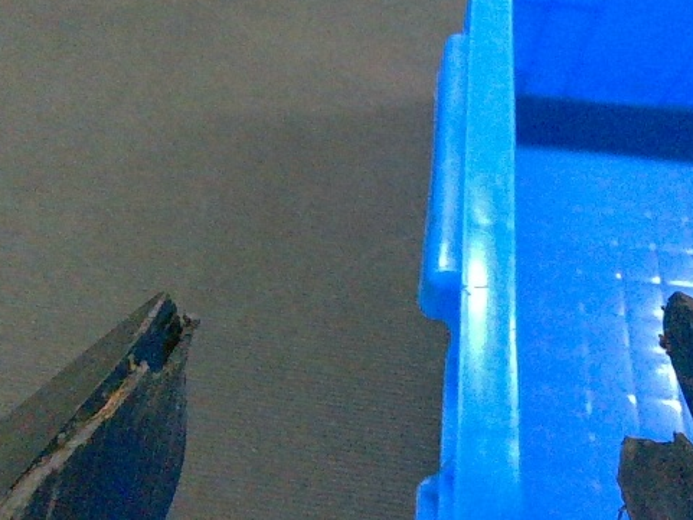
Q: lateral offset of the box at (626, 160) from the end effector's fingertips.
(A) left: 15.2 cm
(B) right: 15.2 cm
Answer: (B)
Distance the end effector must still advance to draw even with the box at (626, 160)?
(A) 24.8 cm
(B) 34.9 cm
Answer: (A)
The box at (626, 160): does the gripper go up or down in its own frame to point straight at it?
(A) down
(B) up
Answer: (A)
